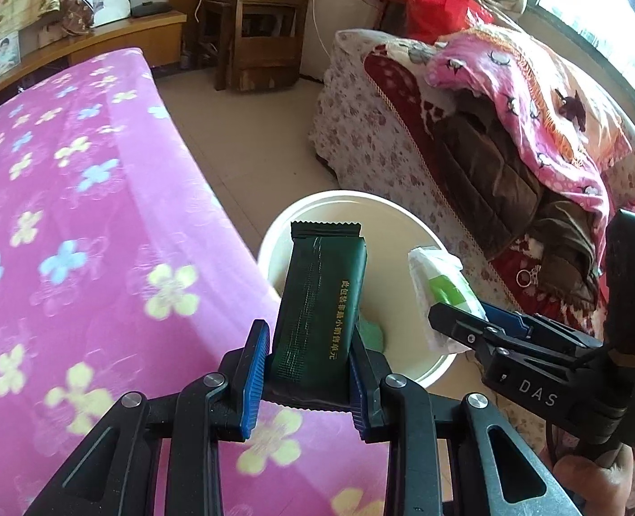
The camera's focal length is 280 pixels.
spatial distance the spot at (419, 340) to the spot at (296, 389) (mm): 336
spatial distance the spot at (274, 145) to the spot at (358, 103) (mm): 401
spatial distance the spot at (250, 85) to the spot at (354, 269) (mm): 1304
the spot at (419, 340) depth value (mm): 381
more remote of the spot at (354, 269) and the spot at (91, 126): spot at (91, 126)
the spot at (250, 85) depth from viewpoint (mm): 1084
